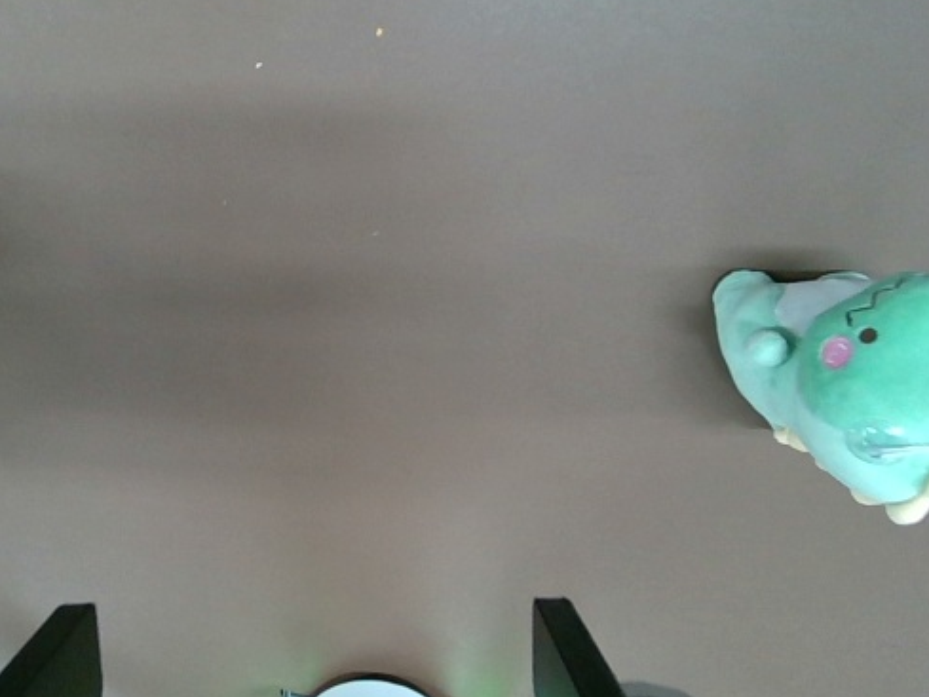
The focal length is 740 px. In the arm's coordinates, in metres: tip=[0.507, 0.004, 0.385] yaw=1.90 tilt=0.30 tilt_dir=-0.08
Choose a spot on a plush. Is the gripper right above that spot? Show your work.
Plush: pixel (852, 361)
Spot straight below the gripper: (410, 220)
Offset right in the image ≈ 0.236 m
Offset up in the image ≈ -0.036 m
Image right, in the arm's axes = (cos(yaw), sin(yaw)) = (cos(1.90), sin(1.90)) = (-0.323, 0.946)
Image up, in the arm's axes = (-sin(yaw), cos(yaw)) = (-0.946, -0.323)
Move = offset right × image right + offset up × image up = 0.236 × (-0.323, 0.946) + (-0.036) × (-0.946, -0.323) = (-0.042, 0.235) m
New position = tip + move = (0.507, 0.004) + (-0.042, 0.235) = (0.465, 0.239) m
Length of the move = √((-0.042)² + 0.235²) = 0.239 m
Lined up (within 0.02 m)? 0.239 ≥ 0.02, so no
